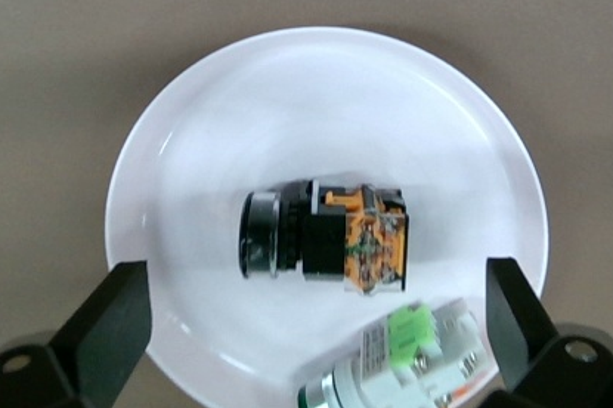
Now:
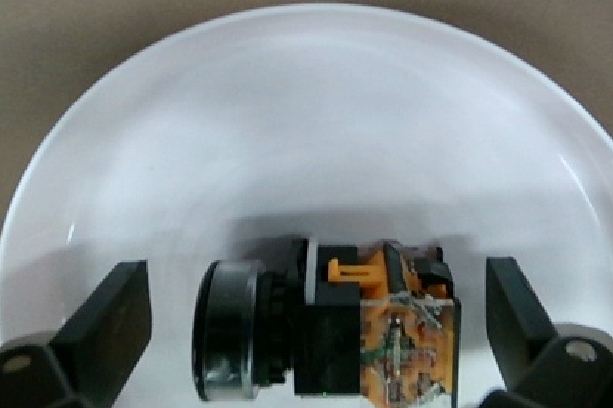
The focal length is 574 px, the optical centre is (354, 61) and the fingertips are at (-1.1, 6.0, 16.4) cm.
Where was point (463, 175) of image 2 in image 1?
[416, 141]
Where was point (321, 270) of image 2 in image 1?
[321, 197]
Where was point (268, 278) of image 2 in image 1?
[286, 201]
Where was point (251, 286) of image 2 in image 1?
[276, 208]
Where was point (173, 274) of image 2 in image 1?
[221, 205]
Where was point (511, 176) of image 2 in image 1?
[448, 143]
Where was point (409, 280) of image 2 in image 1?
[378, 205]
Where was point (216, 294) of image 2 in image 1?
[254, 210]
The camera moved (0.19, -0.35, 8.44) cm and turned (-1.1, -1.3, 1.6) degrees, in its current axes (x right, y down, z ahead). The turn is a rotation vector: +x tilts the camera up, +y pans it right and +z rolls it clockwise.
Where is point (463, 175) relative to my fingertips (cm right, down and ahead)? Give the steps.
Match in image 1: (416, 141)
Lens distortion: small
Without the rotation = (416, 141) rotated by (1.1, 1.3, -1.6) degrees = (431, 128)
Shift in y = 128 − 175 = -47 px
Pixels from centre = 128 − 61 = 67 px
Depth = (focal length × move down − pixels from centre × move ahead) / shift = (574 × (-0.35) − 67 × 8.44) / (-47) = (-200.9 − 565.48) / (-47) = -766.38 / (-47) = 16.3 cm
Right of the camera = (x − centre x) × depth / focal length = (463 − 354) × 16.3 / 574 = 3.1 cm
Down from the camera = (y − centre y) × depth / focal length = (175 − 61) × 16.3 / 574 = 3.2 cm
From the fingertips = (right, down, depth) − fingertips = (3.1, 3.2, 16.3) − (-1.1, 6.0, 16.4) = (4.2, -2.8, -0.1) cm
If I closed now, would that point be between the fingertips? no
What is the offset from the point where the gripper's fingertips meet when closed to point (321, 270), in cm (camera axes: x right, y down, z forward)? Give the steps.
Match in image 1: (321, 197)
Lens distortion: small
Without the rotation = (321, 197) rotated by (1.1, 1.3, -1.6) degrees = (338, 186)
Shift in y = 186 − 270 = -84 px
Pixels from centre = 186 − 61 = 125 px
Depth = (focal length × move down − pixels from centre × move ahead) / shift = (574 × (-0.35) − 125 × 8.44) / (-84) = (-200.9 − 1055) / (-84) = -1255.9 / (-84) = 15.0 cm
Right of the camera = (x − centre x) × depth / focal length = (321 − 354) × 15.0 / 574 = -0.9 cm
Down from the camera = (y − centre y) × depth / focal length = (270 − 61) × 15.0 / 574 = 5.5 cm
From the fingertips = (right, down, depth) − fingertips = (-0.9, 5.5, 15.0) − (-1.1, 6.0, 16.4) = (0.2, -0.5, -1.4) cm
If I closed now, would that point be between the fingertips? yes
